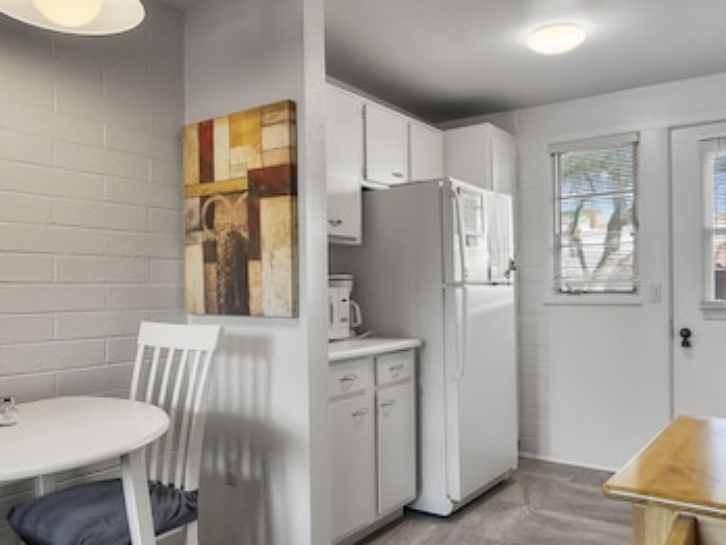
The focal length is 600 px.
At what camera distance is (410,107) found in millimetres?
4360

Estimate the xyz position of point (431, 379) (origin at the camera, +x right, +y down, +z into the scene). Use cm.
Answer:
(36, 58, 318)

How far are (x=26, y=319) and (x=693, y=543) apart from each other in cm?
220

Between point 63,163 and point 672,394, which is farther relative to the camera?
point 672,394

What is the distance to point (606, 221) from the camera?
404 centimetres

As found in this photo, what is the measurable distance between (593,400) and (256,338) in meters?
2.56

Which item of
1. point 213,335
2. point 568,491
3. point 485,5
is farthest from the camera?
point 568,491

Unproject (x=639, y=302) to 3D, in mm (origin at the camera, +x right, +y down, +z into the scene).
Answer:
(1750, 207, 3873)

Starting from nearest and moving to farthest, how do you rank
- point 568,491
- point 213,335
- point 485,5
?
point 213,335 → point 485,5 → point 568,491

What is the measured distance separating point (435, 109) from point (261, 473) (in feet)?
9.69

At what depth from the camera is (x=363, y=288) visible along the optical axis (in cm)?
344

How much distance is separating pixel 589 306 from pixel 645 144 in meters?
1.07

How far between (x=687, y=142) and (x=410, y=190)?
1815mm

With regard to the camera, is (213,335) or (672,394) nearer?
(213,335)

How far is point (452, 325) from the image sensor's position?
3142 millimetres

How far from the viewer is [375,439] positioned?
2.86 m

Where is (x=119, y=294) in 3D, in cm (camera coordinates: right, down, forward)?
(-104, 10, 250)

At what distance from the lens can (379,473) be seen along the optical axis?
9.41 feet

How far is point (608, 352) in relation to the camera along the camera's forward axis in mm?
3972

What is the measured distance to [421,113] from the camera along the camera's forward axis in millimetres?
4517

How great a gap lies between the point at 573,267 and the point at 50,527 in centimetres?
348

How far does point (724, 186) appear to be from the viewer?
3.67m

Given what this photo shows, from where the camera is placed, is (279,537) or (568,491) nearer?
(279,537)
